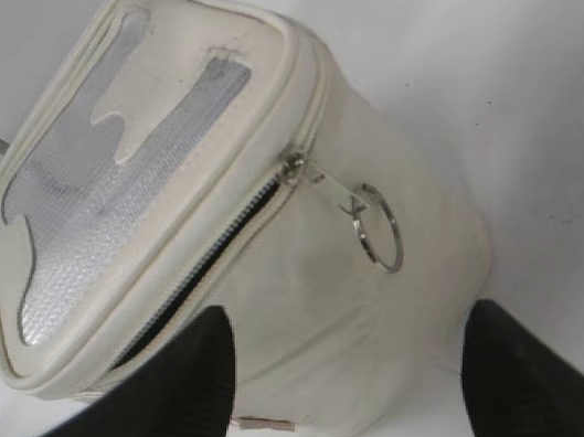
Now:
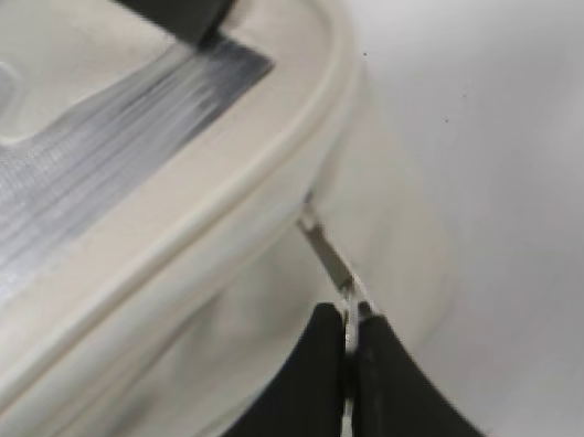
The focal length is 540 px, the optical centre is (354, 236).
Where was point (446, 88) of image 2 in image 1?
[467, 106]
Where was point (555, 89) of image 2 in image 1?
[560, 90]
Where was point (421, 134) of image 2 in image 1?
[449, 146]
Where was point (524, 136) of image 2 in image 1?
[536, 133]
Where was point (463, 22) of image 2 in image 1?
[475, 50]
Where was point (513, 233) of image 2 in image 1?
[532, 214]
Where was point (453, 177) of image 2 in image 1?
[478, 177]
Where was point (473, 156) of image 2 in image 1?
[493, 157]
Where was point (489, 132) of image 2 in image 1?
[505, 135]
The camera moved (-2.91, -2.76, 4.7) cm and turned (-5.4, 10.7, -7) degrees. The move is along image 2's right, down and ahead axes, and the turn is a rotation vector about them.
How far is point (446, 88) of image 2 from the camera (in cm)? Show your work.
In image 1: (467, 106)
Lens distortion: small
With the camera's turn undone = (467, 106) rotated by (5.4, -10.7, 7) degrees = (384, 63)
Parallax in x = 384 - 446 = -62 px
Pixels from centre = 384 - 354 = 30 px
Depth = (focal length * move right - pixels from centre * move ahead) / parallax = (540 * (-2.91) - 30 * 4.7) / (-62) = (-1571.4 - 141) / (-62) = -1712.4 / (-62) = 27.6 cm
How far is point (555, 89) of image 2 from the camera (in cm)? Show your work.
In image 1: (560, 90)
Lens distortion: small
With the camera's turn undone = (560, 90) rotated by (5.4, -10.7, 7) degrees = (474, 63)
Parallax in x = 474 - 555 = -81 px
Pixels from centre = 474 - 354 = 120 px
Depth = (focal length * move right - pixels from centre * move ahead) / parallax = (540 * (-2.91) - 120 * 4.7) / (-81) = (-1571.4 - 564) / (-81) = -2135.4 / (-81) = 26.4 cm
